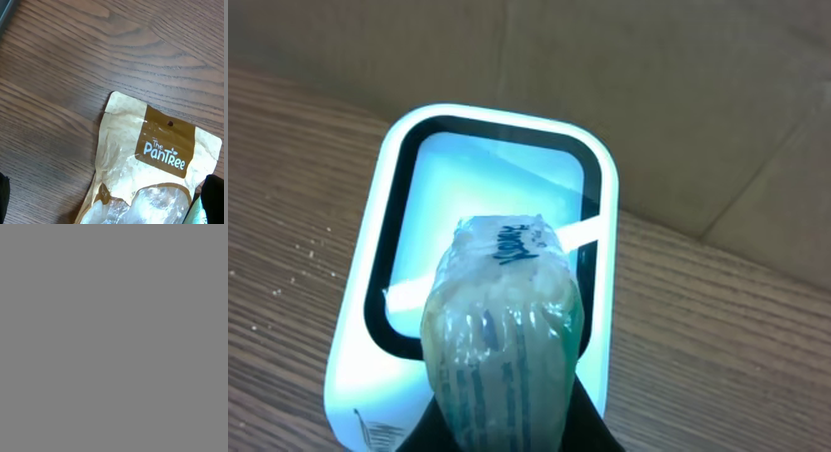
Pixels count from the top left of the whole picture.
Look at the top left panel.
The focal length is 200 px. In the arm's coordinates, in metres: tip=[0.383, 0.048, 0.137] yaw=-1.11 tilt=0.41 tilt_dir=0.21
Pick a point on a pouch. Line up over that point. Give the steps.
Pouch: pixel (164, 149)
Going straight down, the gripper lands at: (88, 134)
Gap right in the image ≈ 0.081 m
Gap up in the image ≈ -0.012 m
Image right, in the arm's axes = (cos(yaw), sin(yaw)) = (cos(-1.11), sin(-1.11)) = (0.445, -0.896)
Image up, in the arm's axes = (-sin(yaw), cos(yaw)) = (0.896, 0.445)
Move = gap right × image right + gap up × image up = 0.081 × (0.445, -0.896) + (-0.012) × (0.896, 0.445) = (0.025, -0.078) m
Goal = tip + move = (0.383, 0.048) + (0.025, -0.078) = (0.408, -0.030) m
Length of the move = √(0.025² + (-0.078)²) = 0.082 m
Lined up already (within 0.02 m)? 0.082 ≥ 0.02, so no
